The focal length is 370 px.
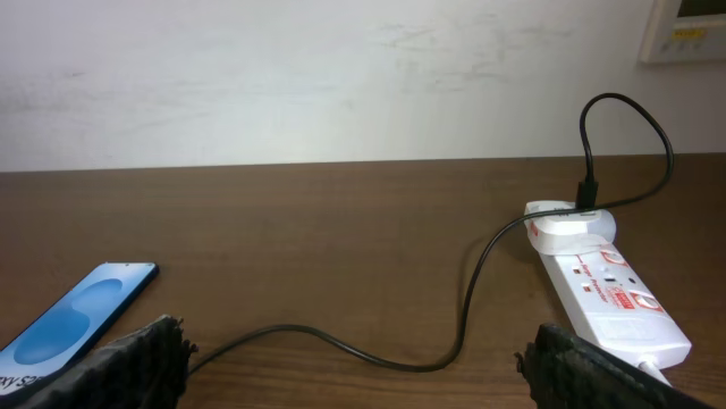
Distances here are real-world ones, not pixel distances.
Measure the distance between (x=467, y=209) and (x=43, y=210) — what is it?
63.0 centimetres

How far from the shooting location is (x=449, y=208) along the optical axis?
18.90 inches

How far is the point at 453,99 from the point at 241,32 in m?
0.34

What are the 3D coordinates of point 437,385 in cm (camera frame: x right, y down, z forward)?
(5.6, 13.2, 26.5)

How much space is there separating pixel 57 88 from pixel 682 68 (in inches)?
38.58

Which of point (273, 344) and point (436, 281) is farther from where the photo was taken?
point (436, 281)

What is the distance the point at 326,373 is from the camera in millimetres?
279

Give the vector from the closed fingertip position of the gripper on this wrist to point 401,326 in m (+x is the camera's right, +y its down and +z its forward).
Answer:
(0.036, 0.070, 0.219)

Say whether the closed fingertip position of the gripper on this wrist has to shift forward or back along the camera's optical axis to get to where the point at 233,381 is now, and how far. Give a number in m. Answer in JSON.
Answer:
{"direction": "forward", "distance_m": 0.184}

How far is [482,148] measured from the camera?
604mm

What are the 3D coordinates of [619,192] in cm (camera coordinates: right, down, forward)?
(34.5, -1.4, 48.3)

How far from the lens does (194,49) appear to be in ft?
1.87

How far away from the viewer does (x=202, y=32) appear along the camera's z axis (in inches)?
21.95

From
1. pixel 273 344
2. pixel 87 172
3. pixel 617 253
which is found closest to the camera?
pixel 273 344

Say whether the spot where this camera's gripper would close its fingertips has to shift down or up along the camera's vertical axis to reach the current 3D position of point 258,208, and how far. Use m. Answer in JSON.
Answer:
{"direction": "up", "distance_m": 0.028}

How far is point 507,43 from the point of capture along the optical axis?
0.53 meters

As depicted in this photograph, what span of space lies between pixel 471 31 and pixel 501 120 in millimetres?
144

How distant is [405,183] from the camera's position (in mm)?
553

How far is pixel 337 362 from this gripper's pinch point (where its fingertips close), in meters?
0.21

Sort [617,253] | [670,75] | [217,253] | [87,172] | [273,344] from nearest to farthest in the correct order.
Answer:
[273,344] → [617,253] → [217,253] → [670,75] → [87,172]

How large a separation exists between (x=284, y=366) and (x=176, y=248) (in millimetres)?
236

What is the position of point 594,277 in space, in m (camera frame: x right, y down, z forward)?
(0.200, 0.063, 0.311)

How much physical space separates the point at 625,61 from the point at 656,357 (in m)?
0.45

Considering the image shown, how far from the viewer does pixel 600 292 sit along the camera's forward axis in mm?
295

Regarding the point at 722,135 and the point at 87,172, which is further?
the point at 87,172

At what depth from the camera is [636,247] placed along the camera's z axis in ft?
1.26

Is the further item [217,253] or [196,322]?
[217,253]
